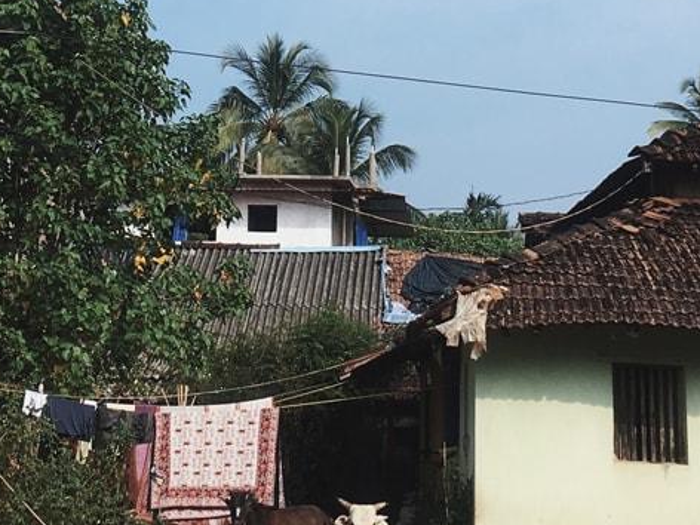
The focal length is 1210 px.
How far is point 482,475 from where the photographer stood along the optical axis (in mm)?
13690

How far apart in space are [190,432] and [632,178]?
7676 millimetres

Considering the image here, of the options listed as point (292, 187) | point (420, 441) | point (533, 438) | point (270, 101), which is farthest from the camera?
point (270, 101)

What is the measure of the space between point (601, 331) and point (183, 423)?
16.0 ft

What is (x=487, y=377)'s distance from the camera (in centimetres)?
1382

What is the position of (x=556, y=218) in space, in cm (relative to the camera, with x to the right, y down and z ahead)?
(344, -74, 2046)

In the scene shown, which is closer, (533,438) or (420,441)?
(533,438)

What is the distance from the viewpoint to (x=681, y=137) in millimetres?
16637

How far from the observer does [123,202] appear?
1510cm

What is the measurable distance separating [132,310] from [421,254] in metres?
14.7

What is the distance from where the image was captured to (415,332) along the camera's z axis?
47.3 ft

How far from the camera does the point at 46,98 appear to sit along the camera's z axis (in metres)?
14.9

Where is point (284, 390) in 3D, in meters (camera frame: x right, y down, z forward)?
(-1.06, 2.04, 19.47)

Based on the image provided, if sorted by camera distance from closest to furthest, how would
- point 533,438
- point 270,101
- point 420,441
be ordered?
point 533,438 < point 420,441 < point 270,101

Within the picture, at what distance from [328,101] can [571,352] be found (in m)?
30.9

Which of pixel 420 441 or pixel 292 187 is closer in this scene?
pixel 420 441

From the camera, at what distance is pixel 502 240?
4175 centimetres

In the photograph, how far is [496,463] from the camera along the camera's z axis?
13731 millimetres

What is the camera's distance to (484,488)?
13689mm

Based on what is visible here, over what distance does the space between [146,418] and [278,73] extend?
30.4m

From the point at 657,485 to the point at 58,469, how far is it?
22.0 feet

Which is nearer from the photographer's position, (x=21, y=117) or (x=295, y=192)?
(x=21, y=117)

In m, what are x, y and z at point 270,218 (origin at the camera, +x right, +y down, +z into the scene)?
(-2.22, -1.22, 33.72)
